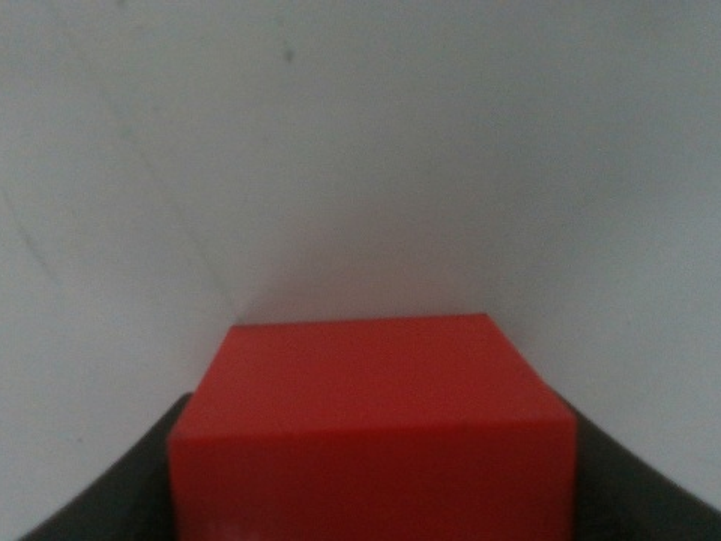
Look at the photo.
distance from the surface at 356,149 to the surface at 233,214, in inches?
Around 1.1 inches, point to point.
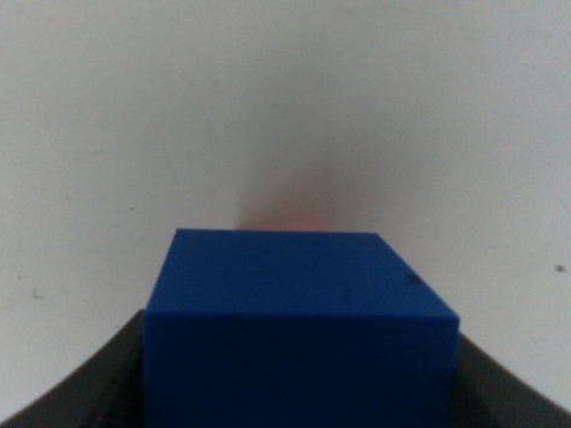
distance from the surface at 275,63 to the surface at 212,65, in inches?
Around 1.2 inches, point to point.
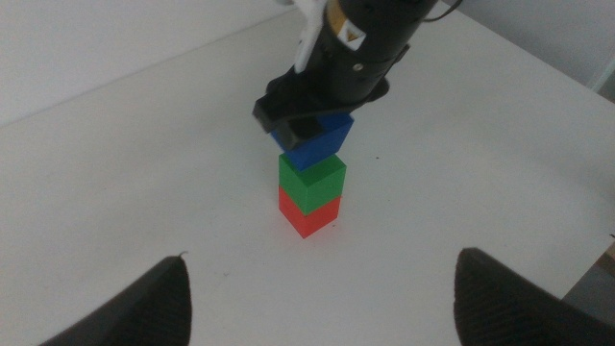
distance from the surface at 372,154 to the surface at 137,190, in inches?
Around 12.1 inches, point to point.
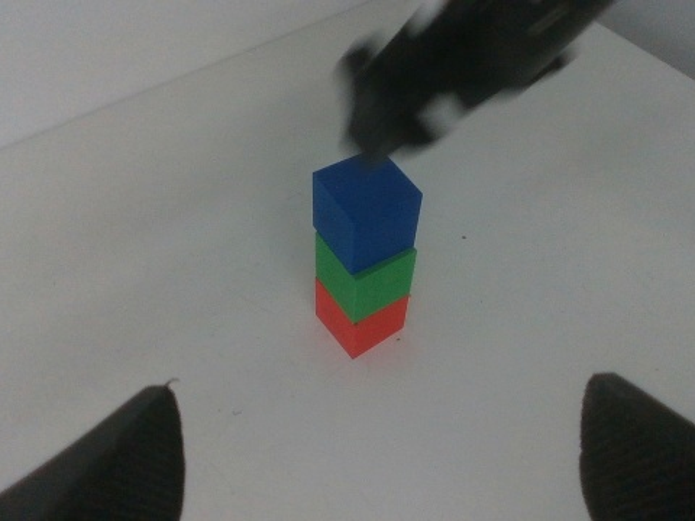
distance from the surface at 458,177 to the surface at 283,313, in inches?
Around 8.8 inches, point to point.
